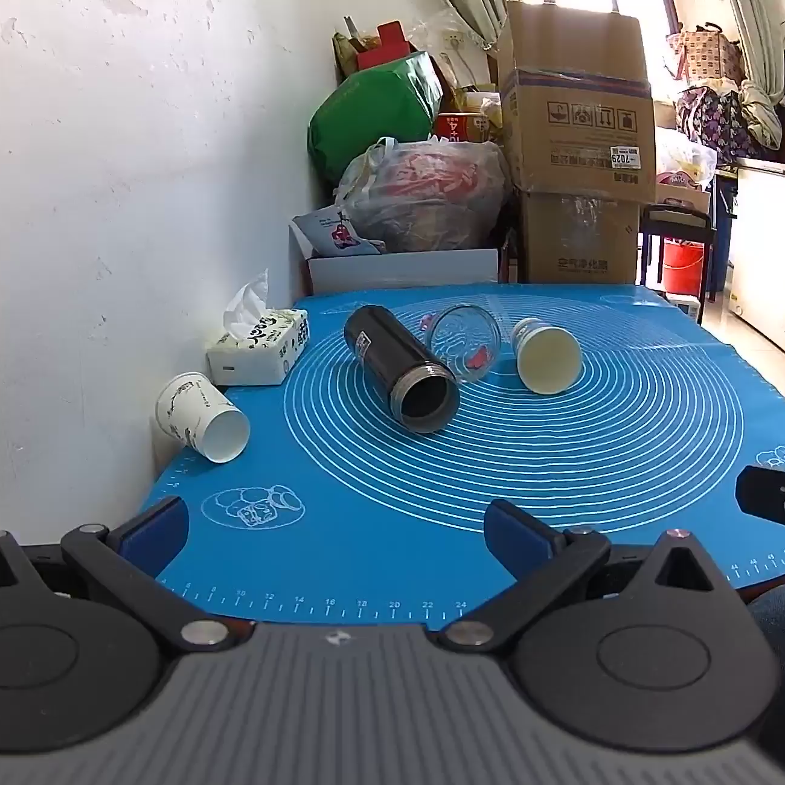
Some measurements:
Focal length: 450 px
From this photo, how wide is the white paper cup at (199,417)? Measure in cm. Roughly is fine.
6 cm
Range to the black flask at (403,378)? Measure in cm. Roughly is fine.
36 cm
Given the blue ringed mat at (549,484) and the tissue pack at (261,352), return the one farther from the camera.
the tissue pack
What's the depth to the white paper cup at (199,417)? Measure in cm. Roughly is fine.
36 cm
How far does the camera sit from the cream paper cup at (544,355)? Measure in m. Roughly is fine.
0.40 m
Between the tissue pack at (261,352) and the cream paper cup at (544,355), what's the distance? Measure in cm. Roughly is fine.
29 cm
